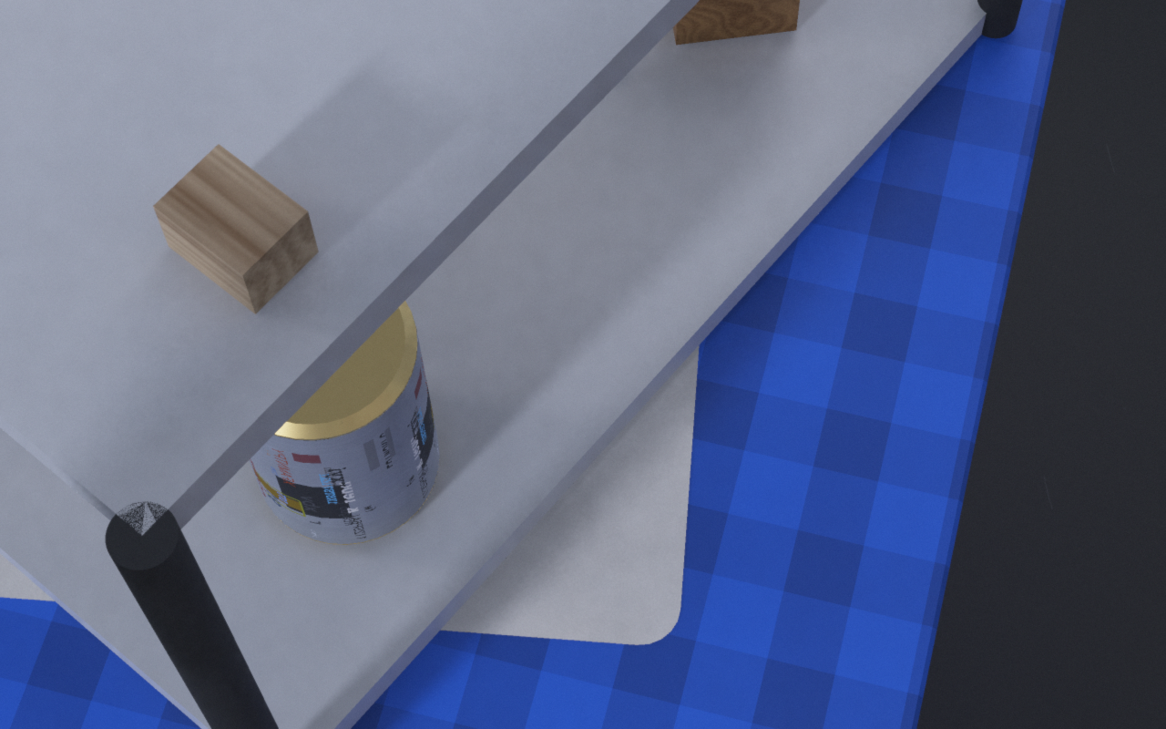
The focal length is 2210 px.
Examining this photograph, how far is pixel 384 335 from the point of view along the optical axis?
2.620ft

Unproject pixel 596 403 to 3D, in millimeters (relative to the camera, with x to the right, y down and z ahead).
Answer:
(5, 16, 906)

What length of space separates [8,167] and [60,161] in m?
0.015

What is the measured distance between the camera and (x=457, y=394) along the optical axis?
35.81 inches

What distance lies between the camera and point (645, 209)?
94.6cm

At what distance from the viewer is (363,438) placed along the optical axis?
0.796 meters

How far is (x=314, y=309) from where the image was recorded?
24.99 inches

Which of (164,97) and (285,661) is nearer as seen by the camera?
(164,97)

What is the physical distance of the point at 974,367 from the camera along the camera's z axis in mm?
929

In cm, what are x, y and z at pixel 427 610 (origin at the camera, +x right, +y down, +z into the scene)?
(-6.1, 9.7, 86.8)

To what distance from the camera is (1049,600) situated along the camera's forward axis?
1.725 m

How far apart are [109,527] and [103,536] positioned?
28.7 centimetres

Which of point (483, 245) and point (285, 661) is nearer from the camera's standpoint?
point (285, 661)

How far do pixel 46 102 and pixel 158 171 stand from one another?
4.4 cm

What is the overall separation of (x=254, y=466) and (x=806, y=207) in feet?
0.870

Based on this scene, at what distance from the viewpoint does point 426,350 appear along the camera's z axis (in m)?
0.919

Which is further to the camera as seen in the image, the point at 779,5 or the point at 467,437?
the point at 779,5
